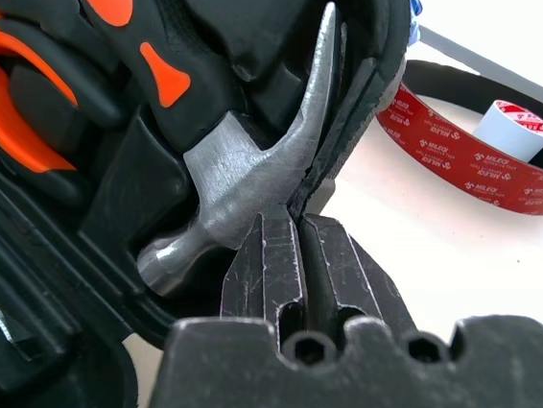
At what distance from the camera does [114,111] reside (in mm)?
141

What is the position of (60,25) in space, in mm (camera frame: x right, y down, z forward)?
(-79, -67, 142)

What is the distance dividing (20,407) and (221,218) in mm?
91

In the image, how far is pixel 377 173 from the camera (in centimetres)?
32.8

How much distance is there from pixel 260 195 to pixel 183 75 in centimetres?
4.8

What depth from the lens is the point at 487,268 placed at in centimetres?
27.4

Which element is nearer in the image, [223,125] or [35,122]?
[223,125]

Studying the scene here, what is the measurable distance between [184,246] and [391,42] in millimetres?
86

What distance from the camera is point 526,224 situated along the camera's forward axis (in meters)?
0.342

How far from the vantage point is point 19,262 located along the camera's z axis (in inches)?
5.62

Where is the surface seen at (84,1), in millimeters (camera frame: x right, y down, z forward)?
(-65, -71, 133)

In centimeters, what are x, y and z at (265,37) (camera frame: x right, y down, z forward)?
(-0.2, -4.9, 11.3)

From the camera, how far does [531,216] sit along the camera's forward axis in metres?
0.355

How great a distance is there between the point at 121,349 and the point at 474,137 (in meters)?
0.305

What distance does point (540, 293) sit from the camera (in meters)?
0.271

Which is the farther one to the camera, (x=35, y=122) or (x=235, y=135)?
(x=35, y=122)

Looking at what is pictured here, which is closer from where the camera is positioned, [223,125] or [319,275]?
[319,275]

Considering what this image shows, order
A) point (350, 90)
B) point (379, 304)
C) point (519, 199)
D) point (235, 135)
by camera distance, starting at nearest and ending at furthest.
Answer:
point (379, 304)
point (350, 90)
point (235, 135)
point (519, 199)

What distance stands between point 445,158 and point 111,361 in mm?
305

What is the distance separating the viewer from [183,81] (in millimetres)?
121

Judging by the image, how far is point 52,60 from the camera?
0.144 metres

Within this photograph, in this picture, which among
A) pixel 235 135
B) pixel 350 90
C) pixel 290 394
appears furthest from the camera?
pixel 235 135

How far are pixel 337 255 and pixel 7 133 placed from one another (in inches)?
5.96
